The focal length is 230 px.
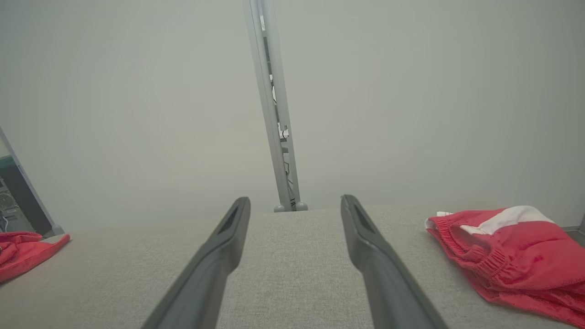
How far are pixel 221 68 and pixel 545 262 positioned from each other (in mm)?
732

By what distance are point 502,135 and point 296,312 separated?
717 millimetres

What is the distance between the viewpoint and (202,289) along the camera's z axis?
2.63 inches

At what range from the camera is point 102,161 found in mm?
765

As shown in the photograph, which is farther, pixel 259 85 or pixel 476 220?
pixel 259 85

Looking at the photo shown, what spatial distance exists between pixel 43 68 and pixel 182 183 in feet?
1.832

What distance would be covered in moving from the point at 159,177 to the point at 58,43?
1.607 feet

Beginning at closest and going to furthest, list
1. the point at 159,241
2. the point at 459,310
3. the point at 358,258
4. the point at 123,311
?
the point at 358,258 < the point at 459,310 < the point at 123,311 < the point at 159,241

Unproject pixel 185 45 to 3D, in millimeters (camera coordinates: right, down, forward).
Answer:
(-298, -374, 617)

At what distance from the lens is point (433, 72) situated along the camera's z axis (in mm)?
571

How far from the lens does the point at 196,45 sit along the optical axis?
2.017 ft

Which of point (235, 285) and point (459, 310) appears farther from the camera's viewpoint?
point (235, 285)

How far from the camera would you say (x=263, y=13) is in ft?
1.919

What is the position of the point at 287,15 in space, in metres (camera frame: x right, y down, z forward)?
(-0.015, -0.426, 0.577)

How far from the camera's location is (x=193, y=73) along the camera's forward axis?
64.2 cm

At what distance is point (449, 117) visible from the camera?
60.0 centimetres

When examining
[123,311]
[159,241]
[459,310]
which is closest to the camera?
[459,310]

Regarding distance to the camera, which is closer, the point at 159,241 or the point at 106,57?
the point at 159,241

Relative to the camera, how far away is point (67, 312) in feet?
0.894

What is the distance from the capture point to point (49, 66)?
0.667 m

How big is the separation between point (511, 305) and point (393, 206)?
0.789 ft

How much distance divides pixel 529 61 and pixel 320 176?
597 mm

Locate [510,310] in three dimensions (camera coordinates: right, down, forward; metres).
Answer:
(0.201, 0.120, 0.199)
